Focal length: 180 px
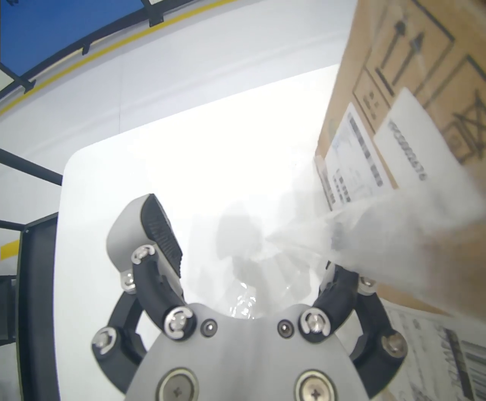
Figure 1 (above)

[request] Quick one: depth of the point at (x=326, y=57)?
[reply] 1094 mm
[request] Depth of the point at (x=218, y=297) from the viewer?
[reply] 178 mm
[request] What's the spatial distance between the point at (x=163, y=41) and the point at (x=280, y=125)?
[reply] 1839 mm
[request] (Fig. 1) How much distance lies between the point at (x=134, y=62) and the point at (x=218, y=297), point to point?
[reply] 1923 mm
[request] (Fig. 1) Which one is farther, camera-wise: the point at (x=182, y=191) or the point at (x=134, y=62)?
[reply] The point at (x=134, y=62)
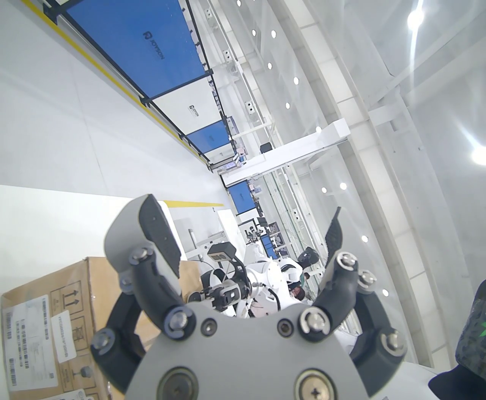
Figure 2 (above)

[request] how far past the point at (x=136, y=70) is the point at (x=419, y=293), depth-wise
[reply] 2322 mm
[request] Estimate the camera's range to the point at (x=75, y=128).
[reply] 1293 mm
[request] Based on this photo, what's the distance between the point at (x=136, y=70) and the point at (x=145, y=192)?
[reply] 1650 mm
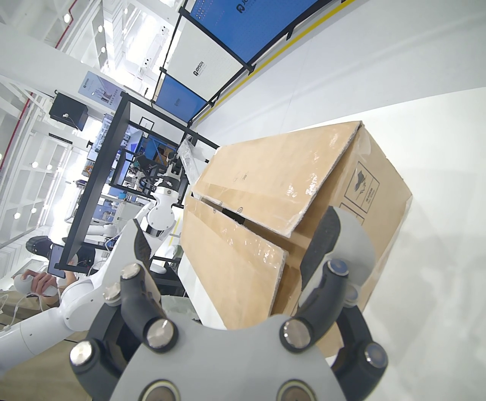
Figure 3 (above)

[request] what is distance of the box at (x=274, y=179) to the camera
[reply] 196 mm
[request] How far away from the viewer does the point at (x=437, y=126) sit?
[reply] 232 mm
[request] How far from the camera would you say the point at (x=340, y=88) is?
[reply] 1248 mm
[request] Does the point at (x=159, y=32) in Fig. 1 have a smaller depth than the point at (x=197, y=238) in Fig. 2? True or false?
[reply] True
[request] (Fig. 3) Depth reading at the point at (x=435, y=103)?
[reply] 239 mm
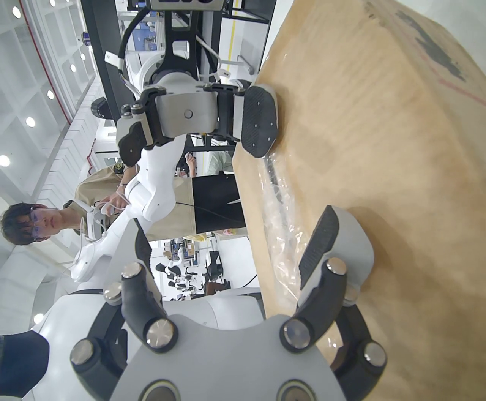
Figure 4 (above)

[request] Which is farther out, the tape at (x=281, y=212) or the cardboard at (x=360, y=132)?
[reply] The tape
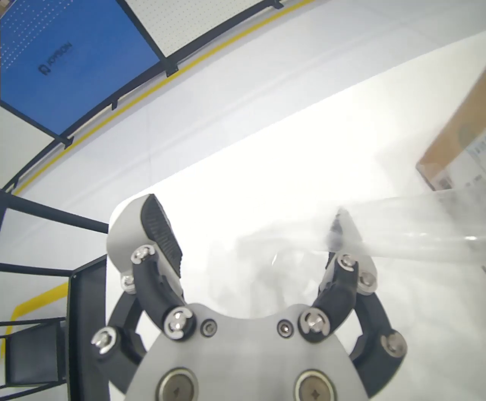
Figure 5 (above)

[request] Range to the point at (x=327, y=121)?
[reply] 223 mm
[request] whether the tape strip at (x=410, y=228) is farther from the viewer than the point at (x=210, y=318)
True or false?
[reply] True
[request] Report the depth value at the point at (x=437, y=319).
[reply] 128 mm
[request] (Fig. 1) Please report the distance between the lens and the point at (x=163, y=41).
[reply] 1401 mm
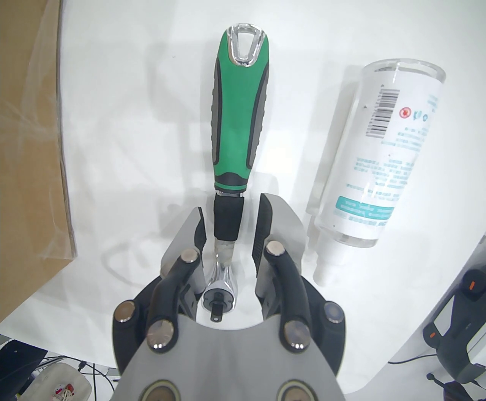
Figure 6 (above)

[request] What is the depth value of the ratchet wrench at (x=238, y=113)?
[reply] 97 mm
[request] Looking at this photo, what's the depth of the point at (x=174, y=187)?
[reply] 138 mm
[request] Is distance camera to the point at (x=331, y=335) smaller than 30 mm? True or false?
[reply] False
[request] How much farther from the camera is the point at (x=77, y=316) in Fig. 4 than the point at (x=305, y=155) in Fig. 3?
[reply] 186 mm
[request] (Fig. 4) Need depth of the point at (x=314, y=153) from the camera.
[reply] 132 mm
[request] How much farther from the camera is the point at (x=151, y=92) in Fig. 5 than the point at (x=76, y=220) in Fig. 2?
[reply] 1407 mm
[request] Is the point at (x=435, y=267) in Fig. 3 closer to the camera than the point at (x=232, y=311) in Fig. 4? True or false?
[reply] True
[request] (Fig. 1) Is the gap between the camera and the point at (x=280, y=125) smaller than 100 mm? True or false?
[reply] False
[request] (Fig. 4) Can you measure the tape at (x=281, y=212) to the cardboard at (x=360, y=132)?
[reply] 98 mm
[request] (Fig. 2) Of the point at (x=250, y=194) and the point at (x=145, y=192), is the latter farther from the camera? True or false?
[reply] False
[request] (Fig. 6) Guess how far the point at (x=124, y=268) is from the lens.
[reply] 169 mm
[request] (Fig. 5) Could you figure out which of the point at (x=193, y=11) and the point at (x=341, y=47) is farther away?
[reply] The point at (x=193, y=11)
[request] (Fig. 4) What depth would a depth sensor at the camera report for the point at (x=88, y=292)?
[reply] 413 mm
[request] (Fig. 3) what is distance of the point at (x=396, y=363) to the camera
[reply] 198 mm
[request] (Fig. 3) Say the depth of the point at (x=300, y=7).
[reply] 1766 mm
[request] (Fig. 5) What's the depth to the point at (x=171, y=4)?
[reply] 1390 mm
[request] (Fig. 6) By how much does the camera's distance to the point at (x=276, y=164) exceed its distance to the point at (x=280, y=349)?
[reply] 70 mm
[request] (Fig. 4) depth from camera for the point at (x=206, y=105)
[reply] 184 mm
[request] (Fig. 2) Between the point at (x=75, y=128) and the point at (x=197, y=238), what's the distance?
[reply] 1993 mm
